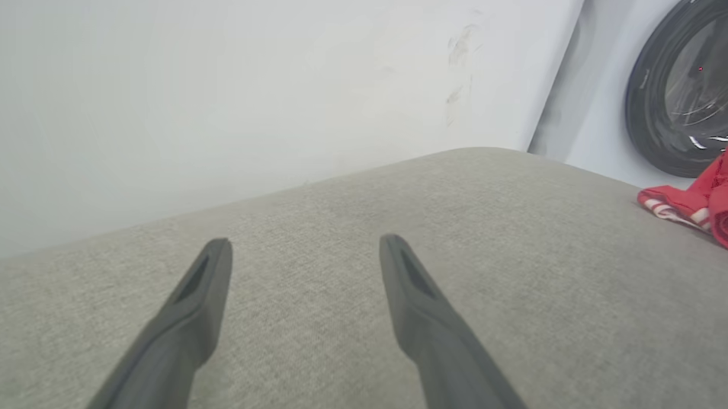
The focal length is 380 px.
[request] pale wall visible?
[reply] Yep
[request] So how far away from us is the spot at pixel <177, 219> in this picture?
[reply] About 23.4cm.
